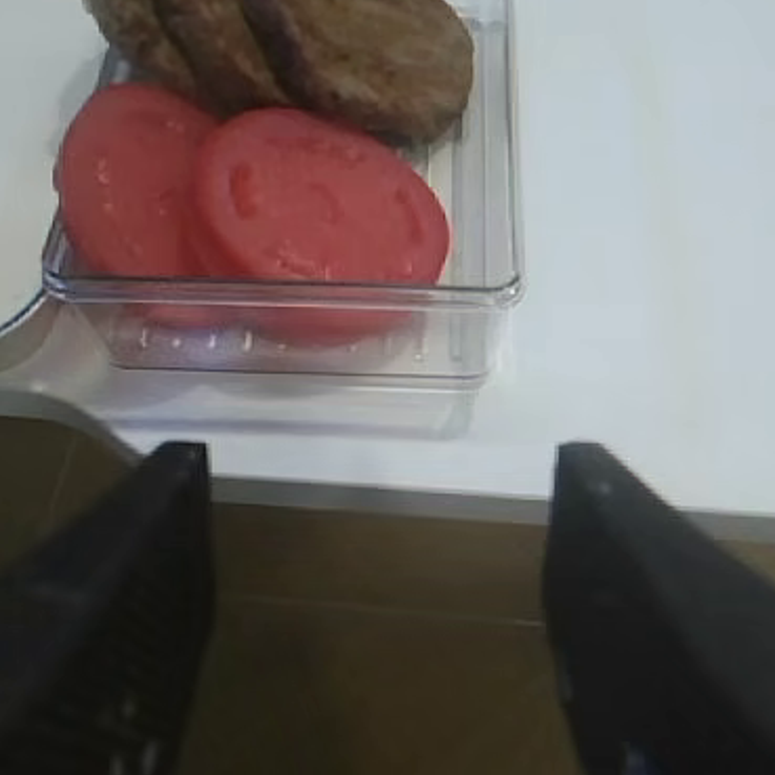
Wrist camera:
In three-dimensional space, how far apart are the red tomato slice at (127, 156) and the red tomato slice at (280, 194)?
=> Estimated: 47 millimeters.
